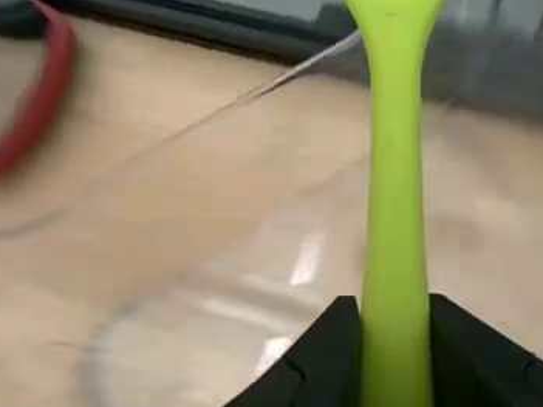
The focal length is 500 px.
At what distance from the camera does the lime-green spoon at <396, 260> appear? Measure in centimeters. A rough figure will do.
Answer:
9 centimeters.
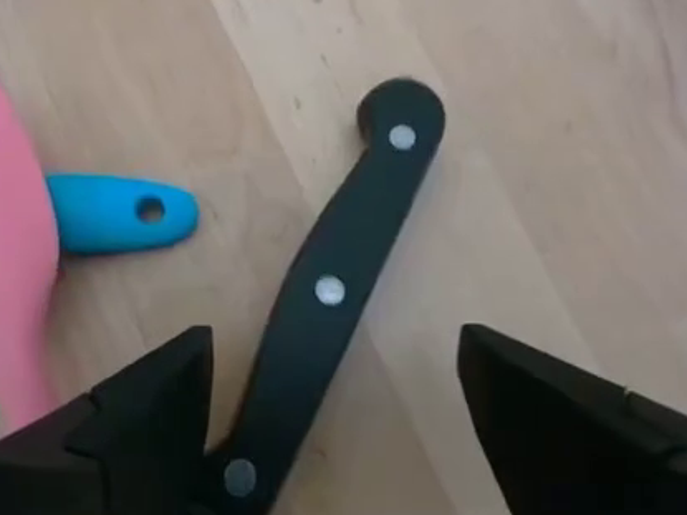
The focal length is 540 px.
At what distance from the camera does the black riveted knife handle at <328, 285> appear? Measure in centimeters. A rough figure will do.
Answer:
11 centimeters.
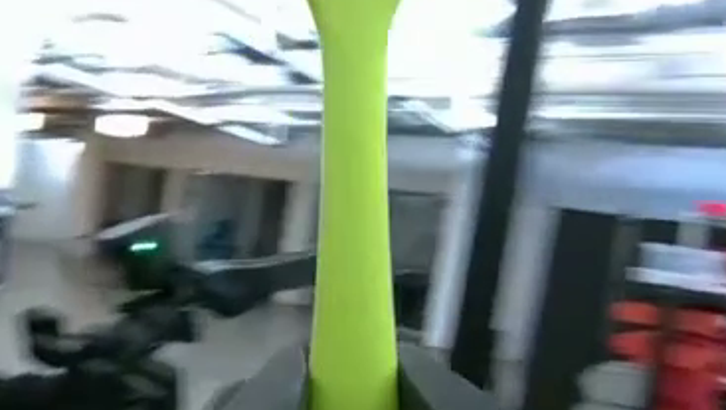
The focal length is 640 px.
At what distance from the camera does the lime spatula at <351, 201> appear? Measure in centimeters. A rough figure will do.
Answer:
10 centimeters.
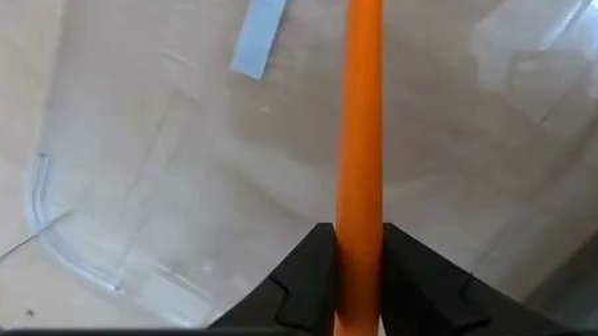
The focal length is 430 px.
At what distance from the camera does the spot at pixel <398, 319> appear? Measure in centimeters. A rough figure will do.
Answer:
8 centimeters.
